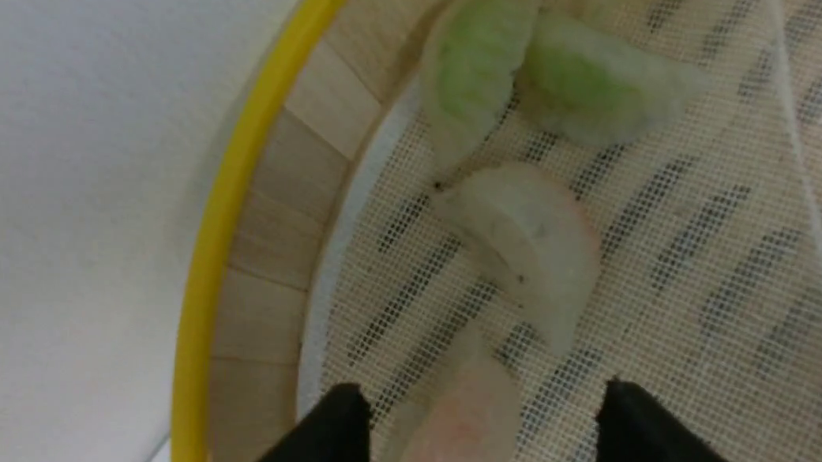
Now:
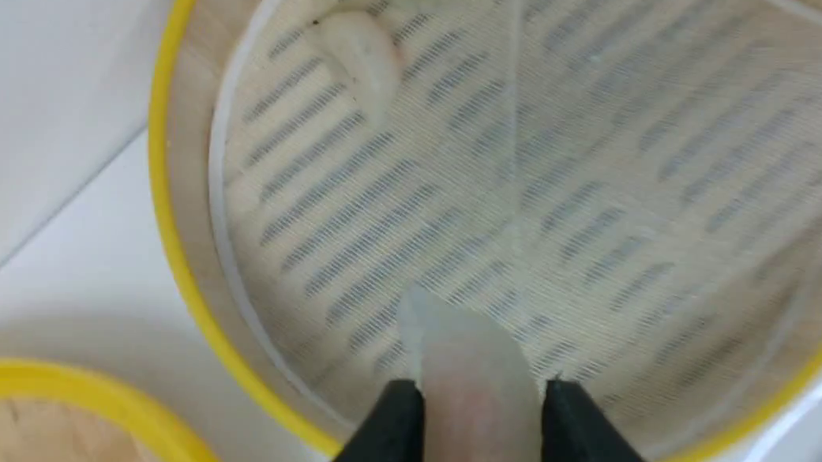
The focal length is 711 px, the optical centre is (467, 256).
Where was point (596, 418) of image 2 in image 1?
on the gripper
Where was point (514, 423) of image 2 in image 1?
moved
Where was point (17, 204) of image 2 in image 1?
out of view
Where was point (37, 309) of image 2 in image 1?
out of view
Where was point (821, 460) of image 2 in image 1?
out of view
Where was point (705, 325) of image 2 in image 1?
out of view
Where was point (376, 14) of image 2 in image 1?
[540, 158]
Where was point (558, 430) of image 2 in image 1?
on the gripper
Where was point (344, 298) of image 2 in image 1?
out of view
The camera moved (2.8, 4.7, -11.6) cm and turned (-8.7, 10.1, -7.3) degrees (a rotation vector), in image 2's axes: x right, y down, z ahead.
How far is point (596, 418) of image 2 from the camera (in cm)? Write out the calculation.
In image 1: it moves with the camera, so can't triangulate
Estimated depth ≈ 10.1 cm
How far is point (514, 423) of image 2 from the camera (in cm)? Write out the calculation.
In image 1: it moved, so can't triangulate
Estimated depth ≈ 12.3 cm
